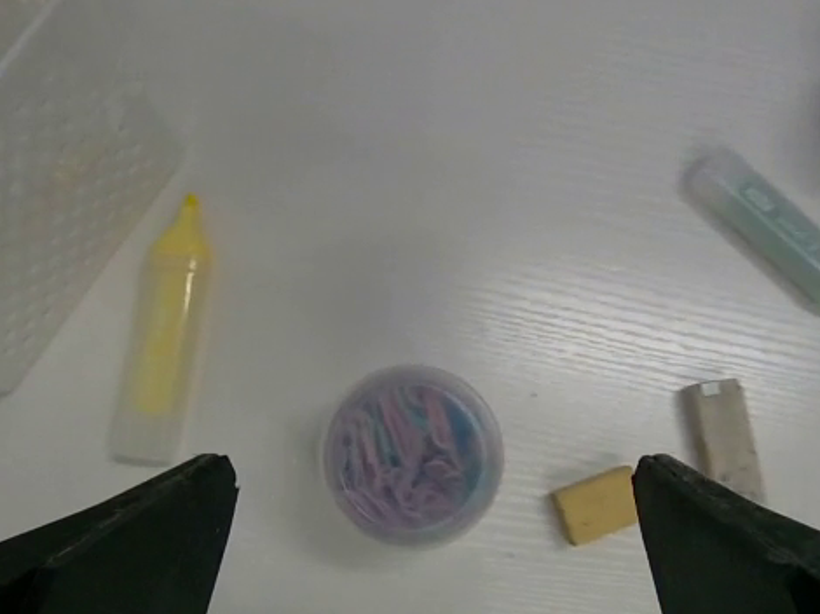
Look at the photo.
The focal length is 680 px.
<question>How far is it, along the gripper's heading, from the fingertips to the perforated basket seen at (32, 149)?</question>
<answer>95 mm</answer>
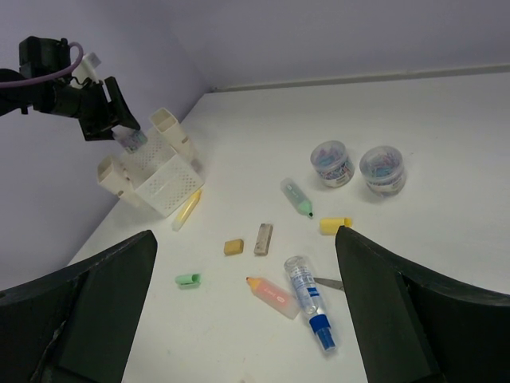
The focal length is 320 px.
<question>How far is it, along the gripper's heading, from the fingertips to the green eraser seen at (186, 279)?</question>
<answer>153 mm</answer>
